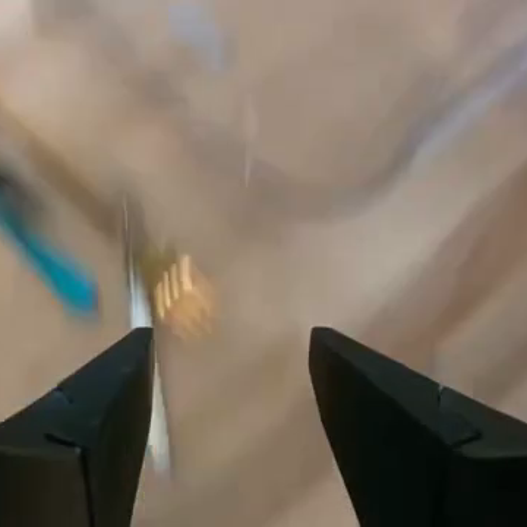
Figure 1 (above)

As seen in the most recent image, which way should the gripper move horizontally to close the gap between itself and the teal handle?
left
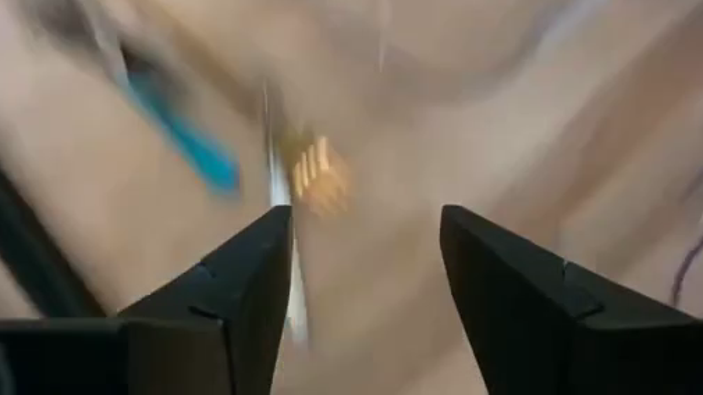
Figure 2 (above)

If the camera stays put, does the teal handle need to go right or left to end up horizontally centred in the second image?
right
